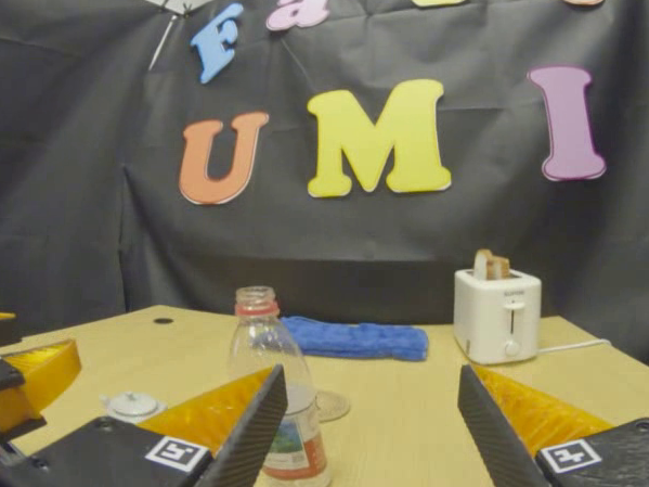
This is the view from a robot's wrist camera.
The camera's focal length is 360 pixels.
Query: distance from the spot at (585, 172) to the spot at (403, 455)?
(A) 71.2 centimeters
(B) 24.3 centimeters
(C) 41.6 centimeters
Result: A
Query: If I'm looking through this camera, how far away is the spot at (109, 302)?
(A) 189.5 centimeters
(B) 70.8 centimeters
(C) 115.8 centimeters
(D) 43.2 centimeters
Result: C
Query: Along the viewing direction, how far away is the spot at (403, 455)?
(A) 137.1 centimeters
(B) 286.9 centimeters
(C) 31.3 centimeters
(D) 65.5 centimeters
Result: C
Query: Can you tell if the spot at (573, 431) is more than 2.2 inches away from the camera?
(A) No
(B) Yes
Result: B
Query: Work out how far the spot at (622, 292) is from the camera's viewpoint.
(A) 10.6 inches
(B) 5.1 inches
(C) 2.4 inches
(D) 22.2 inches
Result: D
